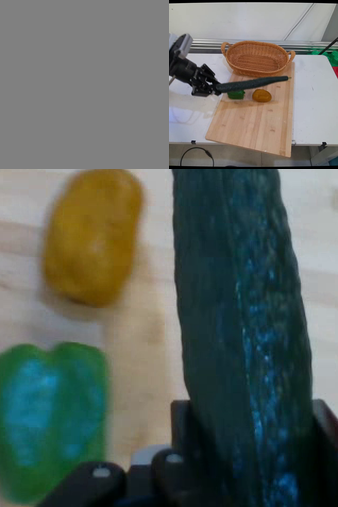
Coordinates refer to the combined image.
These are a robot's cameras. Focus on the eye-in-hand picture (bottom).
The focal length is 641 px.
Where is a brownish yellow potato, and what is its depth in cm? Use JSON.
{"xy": [92, 233], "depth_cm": 37.3}
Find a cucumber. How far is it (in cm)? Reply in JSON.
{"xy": [242, 294], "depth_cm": 15.7}
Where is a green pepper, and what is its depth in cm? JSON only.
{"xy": [48, 414], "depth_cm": 32.0}
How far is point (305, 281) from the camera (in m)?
0.411
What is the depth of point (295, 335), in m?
0.157
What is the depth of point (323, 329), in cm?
39.5
